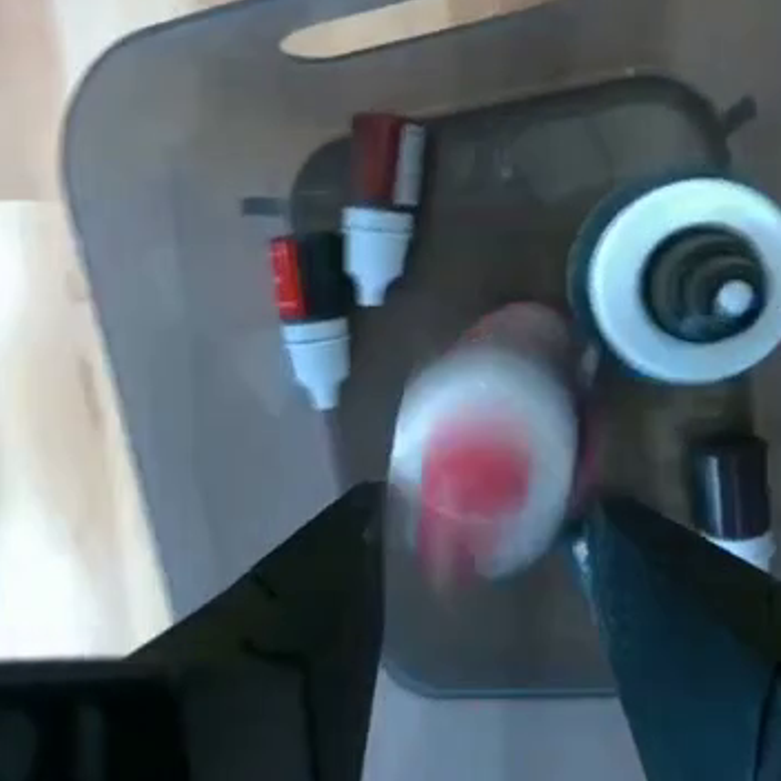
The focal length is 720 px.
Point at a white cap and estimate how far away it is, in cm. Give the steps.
Location: (373, 227)
Edges: (367, 305), (380, 209)
Apparent span = sqrt((380 - 367)**2 + (305 - 209)**2) = 97 px
True span ~ 2.6 cm
Depth = focal length * true span / apparent span = 720 * 2.6 / 97 = 19.3 cm
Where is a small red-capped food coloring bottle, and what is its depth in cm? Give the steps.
Location: (389, 138)
Edges: (372, 306), (391, 116)
Apparent span = sqrt((391 - 372)**2 + (306 - 116)**2) = 191 px
True span ~ 4.8 cm
Depth = focal length * true span / apparent span = 720 * 4.8 / 191 = 18.1 cm
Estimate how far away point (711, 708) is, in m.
0.070
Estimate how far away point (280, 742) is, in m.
0.052
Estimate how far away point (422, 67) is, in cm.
19.4
